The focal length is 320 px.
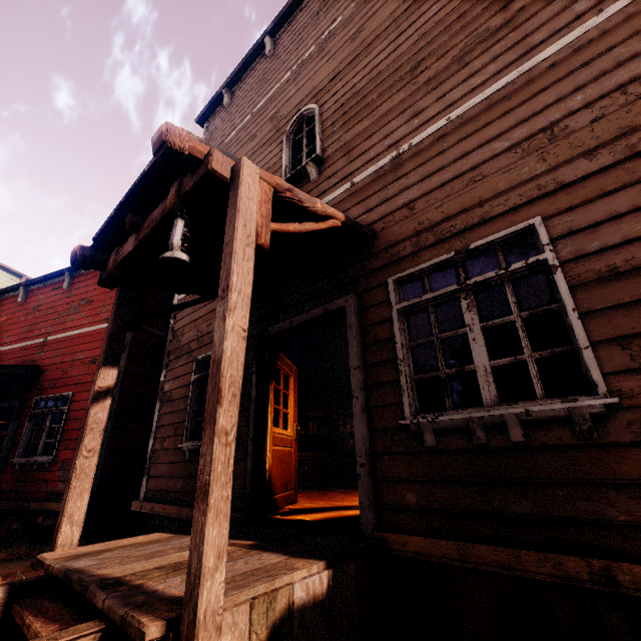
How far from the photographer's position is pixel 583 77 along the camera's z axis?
2719mm

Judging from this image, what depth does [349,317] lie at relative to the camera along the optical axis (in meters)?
3.54

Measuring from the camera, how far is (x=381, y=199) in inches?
153

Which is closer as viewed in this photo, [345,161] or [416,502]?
[416,502]

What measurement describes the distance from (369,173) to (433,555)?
4056 millimetres

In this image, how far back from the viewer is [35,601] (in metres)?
2.00

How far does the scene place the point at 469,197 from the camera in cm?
310

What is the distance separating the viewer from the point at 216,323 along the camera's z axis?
190cm

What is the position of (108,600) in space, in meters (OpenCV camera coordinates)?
(-1.06, 1.40, 1.60)

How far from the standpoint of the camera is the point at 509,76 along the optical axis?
319 cm

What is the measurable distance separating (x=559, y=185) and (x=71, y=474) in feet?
15.9

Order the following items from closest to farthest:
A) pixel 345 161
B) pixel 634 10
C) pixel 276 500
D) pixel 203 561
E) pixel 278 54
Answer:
pixel 203 561 < pixel 634 10 < pixel 276 500 < pixel 345 161 < pixel 278 54

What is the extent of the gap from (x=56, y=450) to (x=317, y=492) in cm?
597

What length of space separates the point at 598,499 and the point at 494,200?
240cm

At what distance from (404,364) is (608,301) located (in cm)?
154

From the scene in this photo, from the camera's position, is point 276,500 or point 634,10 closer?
point 634,10

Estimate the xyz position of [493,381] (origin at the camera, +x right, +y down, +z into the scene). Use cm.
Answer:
(138, 48, 255)

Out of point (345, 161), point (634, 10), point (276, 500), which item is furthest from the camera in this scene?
point (345, 161)

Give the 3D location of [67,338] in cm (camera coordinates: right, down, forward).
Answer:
(-684, 47, 867)

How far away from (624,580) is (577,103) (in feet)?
11.1

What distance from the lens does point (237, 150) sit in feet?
24.3

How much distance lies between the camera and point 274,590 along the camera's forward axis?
176cm
